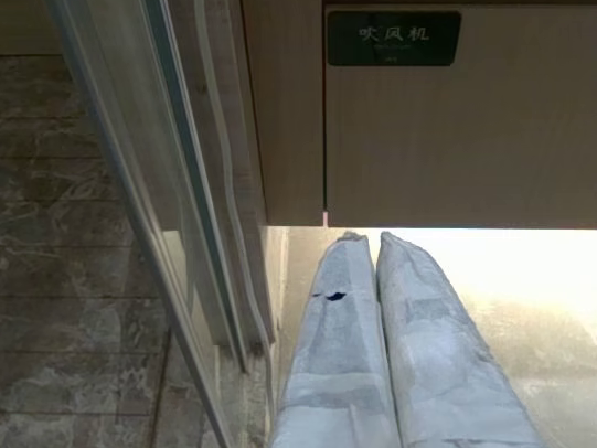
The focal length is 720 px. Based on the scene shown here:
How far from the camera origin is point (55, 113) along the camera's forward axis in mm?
1048

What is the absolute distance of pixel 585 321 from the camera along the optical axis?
2.719ft

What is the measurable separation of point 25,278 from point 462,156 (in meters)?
0.549

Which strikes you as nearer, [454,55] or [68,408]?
[454,55]

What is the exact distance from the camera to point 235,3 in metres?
0.488

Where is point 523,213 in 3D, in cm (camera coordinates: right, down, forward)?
(20.9, -0.9, 67.3)

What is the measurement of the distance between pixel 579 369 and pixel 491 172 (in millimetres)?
297

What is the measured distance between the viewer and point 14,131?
1.028 m

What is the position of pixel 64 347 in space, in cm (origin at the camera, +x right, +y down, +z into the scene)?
(-26.7, 14.1, 81.6)

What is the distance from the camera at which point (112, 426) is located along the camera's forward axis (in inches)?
29.75

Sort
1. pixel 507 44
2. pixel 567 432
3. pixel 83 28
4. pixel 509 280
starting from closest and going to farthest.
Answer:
pixel 83 28
pixel 507 44
pixel 567 432
pixel 509 280

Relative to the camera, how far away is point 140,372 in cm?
79.6

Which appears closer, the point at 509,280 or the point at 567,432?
the point at 567,432

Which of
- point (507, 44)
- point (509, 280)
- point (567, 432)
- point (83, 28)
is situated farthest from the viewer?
point (509, 280)

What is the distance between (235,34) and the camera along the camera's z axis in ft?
1.603

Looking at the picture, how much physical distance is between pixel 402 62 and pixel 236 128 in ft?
0.431

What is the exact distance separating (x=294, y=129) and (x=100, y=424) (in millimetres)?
390

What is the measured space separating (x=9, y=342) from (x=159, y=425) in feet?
0.680

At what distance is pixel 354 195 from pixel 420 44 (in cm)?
17.2

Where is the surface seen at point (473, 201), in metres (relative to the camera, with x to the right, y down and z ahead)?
(0.160, -0.020, 0.663)

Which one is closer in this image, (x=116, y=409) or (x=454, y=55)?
(x=454, y=55)

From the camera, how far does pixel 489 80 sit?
1.826 ft

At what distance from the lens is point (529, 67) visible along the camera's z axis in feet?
1.794
